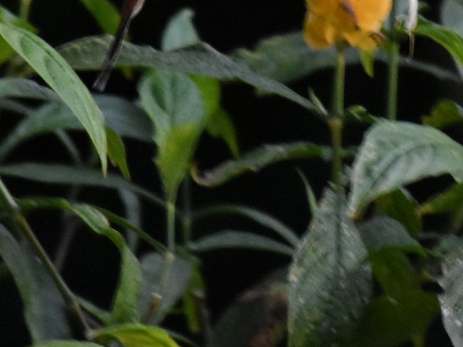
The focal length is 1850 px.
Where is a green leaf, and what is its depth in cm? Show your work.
Position in the image: (179, 62)
Edges: (60, 48), (313, 105)
Span in the image = sqrt((313 - 60)^2 + (105 - 48)^2) = 259 px
Real span ≈ 11.5 cm
Distance = focal length * real span / span in the image = 1850 * 11.5 / 259 = 82.1 cm
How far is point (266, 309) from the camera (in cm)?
96.8
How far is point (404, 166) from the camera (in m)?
0.724
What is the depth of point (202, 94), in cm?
96.6
